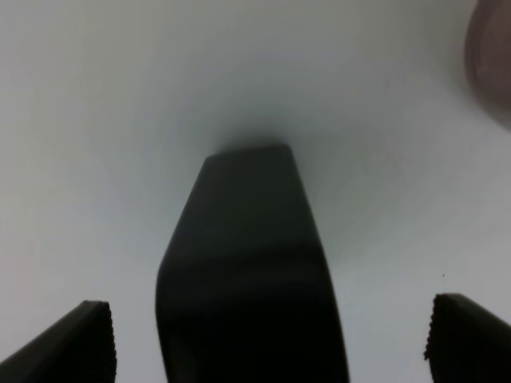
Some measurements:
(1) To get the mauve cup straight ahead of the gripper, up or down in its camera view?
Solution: up
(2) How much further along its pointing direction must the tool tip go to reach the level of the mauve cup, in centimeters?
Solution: 5.9
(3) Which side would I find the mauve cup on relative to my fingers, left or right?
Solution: right
